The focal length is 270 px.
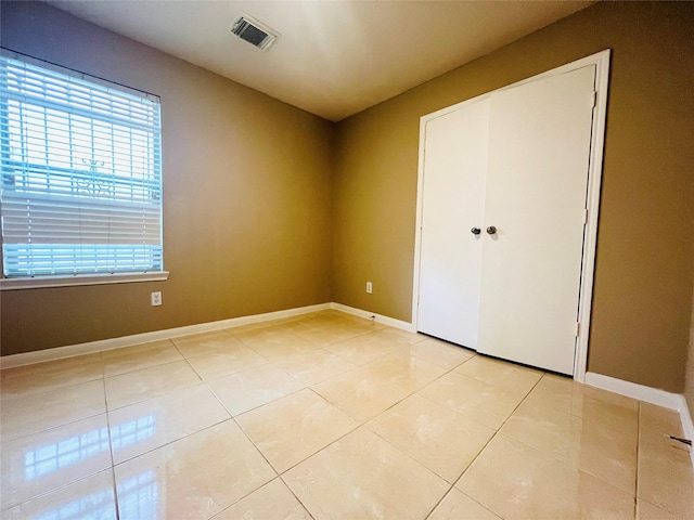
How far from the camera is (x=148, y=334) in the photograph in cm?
224

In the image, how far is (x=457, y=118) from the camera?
7.46 ft

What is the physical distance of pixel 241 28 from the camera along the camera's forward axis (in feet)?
6.29

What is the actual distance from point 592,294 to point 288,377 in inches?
78.4

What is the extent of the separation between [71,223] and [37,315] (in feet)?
2.15

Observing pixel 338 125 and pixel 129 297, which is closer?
pixel 129 297

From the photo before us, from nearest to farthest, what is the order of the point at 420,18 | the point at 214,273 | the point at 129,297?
1. the point at 420,18
2. the point at 129,297
3. the point at 214,273

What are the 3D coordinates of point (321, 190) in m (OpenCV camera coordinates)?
(-0.32, -0.88, 3.40)

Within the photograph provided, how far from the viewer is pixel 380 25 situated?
6.07 feet

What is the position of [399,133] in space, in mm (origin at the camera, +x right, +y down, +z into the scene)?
(534, -1284, 2730)

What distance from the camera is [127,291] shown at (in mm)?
2137

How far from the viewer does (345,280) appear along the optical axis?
3.42m

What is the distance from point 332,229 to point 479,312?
2.06 meters

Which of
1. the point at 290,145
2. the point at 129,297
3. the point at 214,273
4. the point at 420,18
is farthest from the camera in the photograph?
the point at 290,145

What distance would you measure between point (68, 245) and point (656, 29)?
12.7 ft

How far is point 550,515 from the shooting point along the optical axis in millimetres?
861

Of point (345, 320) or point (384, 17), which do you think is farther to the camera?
point (345, 320)

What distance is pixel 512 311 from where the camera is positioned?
199 centimetres

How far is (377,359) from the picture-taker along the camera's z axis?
204 centimetres

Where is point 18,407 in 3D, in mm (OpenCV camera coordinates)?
(-1626, 734, 1332)

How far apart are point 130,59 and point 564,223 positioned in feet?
11.1

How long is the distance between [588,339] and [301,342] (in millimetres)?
2042

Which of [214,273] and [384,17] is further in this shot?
[214,273]
